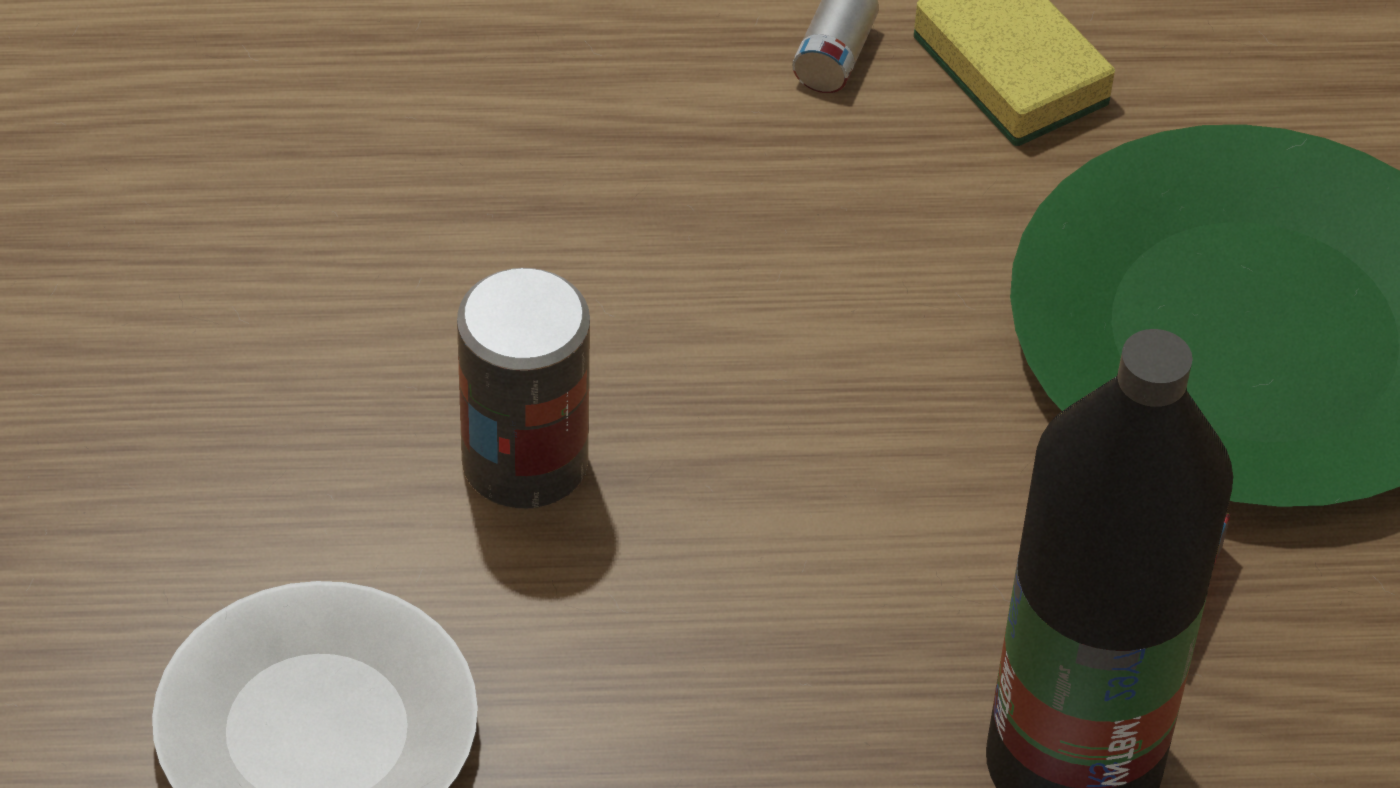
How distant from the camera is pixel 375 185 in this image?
198.7 cm

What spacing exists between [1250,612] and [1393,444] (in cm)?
13.2

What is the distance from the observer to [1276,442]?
1887 millimetres

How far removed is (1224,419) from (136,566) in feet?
1.888

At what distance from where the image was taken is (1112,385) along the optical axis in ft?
5.066

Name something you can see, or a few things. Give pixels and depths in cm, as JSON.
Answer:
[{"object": "can", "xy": [524, 387], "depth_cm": 176.6}, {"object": "bottle", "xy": [1110, 579], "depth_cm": 157.4}]

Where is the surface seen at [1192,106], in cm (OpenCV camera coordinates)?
(28.2, -16.5, 204.5)

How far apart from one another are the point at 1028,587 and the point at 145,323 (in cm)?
55.1

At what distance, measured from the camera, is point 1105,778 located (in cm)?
169.7

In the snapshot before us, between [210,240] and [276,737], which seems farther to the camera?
[210,240]

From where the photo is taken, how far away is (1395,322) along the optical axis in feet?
6.371

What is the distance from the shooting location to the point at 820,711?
5.823 ft

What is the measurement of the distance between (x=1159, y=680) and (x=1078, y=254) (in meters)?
0.374

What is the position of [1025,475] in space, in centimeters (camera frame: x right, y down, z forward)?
(17.1, 4.3, 187.3)

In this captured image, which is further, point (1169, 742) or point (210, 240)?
point (210, 240)

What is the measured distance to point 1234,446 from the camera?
1881 millimetres

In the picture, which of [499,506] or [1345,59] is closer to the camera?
[499,506]

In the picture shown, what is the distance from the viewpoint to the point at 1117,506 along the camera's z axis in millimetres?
1548
